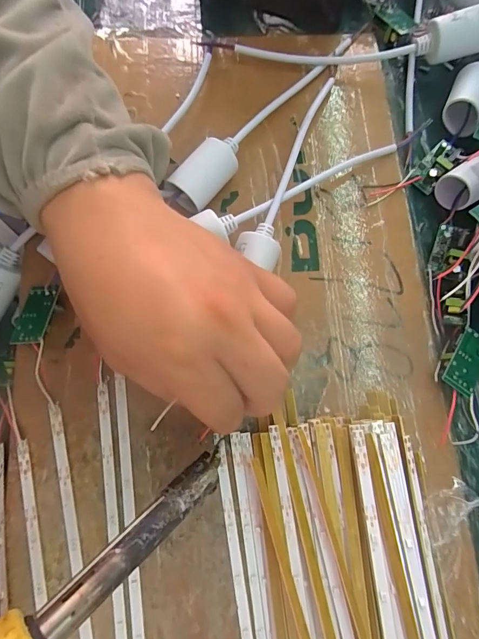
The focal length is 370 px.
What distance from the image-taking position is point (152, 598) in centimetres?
20.5

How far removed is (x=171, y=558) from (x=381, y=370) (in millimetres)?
163

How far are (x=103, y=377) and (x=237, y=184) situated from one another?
0.15 meters

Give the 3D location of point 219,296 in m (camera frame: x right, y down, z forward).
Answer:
(-0.008, -0.010, 0.160)

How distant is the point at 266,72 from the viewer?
0.28 meters

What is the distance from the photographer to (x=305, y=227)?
249 mm

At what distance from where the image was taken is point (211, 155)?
9.36 inches

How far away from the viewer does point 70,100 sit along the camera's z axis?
0.17 meters

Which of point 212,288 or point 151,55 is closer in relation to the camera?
point 212,288

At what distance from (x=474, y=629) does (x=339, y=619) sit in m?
0.08

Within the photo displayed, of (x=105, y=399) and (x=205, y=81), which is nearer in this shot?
(x=105, y=399)

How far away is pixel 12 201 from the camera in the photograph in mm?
176

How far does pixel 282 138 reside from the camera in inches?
10.42

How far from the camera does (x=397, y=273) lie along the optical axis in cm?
24.2

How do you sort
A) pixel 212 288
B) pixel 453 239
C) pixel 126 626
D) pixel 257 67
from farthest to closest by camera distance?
1. pixel 257 67
2. pixel 453 239
3. pixel 126 626
4. pixel 212 288

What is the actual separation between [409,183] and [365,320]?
10.5cm

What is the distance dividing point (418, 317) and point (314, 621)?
0.18 m

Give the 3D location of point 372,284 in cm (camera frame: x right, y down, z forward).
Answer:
(8.9, -2.3, 24.1)

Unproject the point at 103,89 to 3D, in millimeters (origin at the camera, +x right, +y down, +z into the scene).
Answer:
(-70, -119, 191)

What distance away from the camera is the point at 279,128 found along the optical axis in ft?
0.87

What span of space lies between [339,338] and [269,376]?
3.24 inches

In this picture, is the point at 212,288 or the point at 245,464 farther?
the point at 245,464

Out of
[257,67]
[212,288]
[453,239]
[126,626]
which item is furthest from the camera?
[257,67]
